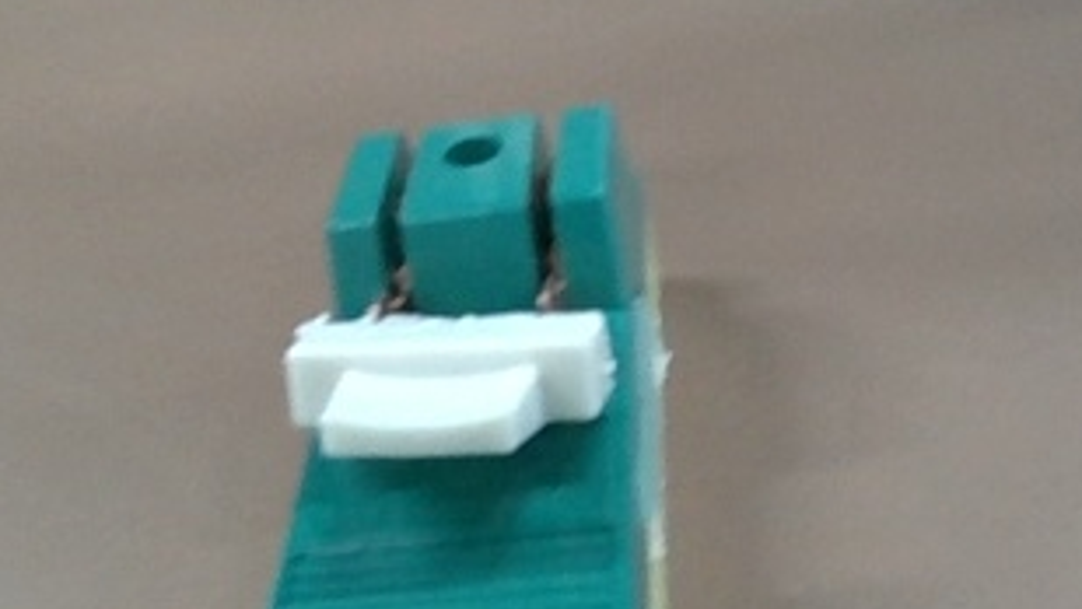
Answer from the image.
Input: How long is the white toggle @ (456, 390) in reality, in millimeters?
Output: 42 mm
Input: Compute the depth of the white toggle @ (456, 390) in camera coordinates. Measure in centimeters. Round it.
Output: 17 cm
